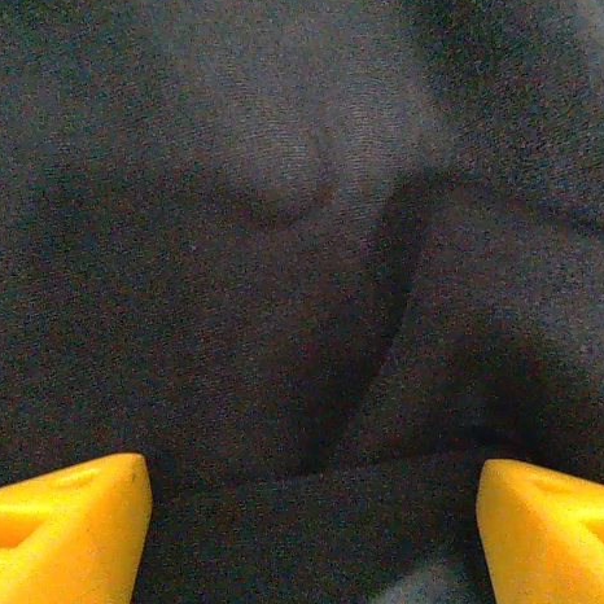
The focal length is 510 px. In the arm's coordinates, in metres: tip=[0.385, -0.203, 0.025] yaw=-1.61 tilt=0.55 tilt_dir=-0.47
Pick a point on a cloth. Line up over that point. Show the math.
Cloth: at (257, 237)
Going straight down, the gripper lands at: (310, 477)
Error right in the picture: about -0.011 m
Error up in the picture: about 0.046 m
Picture right, in the arm's axes = (cos(yaw), sin(yaw)) = (cos(-1.61), sin(-1.61)) = (-0.039, -0.999)
Picture up, in the arm's axes = (-sin(yaw), cos(yaw)) = (0.999, -0.039)
Move = error right * picture right + error up * picture up = -0.011 * (-0.039, -0.999) + 0.046 * (0.999, -0.039) = (0.046, 0.009) m
New position = tip + move = (0.385, -0.203) + (0.046, 0.009) = (0.431, -0.194) m
Distance to move = sqrt(0.046^2 + 0.009^2) = 0.047 m
Lined up already (within 0.02 m)? 0.047 >= 0.02, so no
